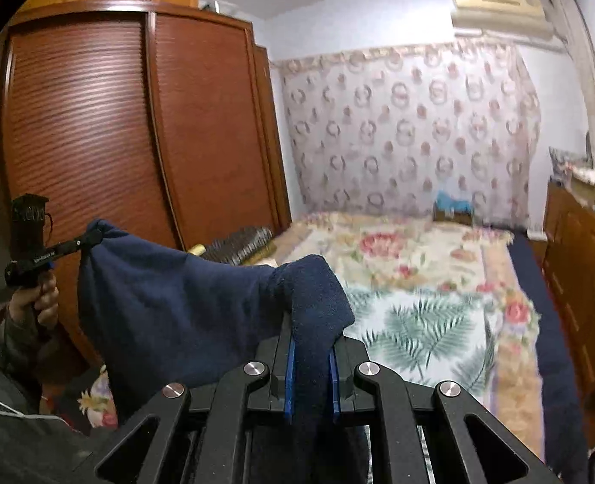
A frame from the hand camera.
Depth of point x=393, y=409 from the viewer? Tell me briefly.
I'd estimate 0.06 meters.

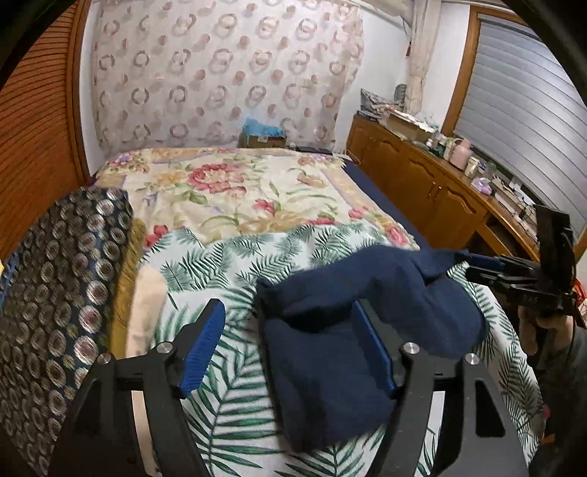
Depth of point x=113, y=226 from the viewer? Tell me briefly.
I'd estimate 0.15 meters.

